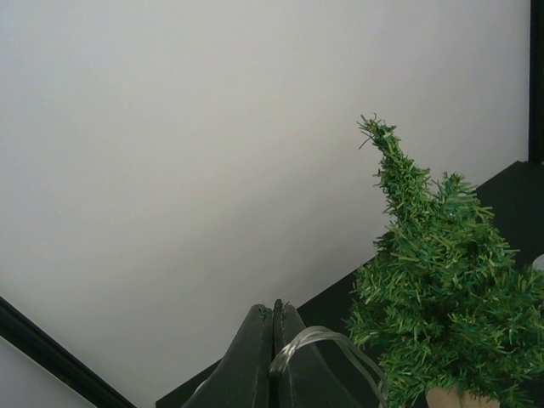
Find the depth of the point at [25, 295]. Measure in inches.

Approximately 21.5 in.

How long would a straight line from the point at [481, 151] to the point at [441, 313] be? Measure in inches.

Approximately 25.2 in.

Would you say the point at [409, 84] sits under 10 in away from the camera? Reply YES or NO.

NO.

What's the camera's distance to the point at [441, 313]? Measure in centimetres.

Approximately 36.2 cm.

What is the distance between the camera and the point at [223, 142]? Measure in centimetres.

Approximately 57.9 cm.

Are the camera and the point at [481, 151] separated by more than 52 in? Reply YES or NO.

NO.

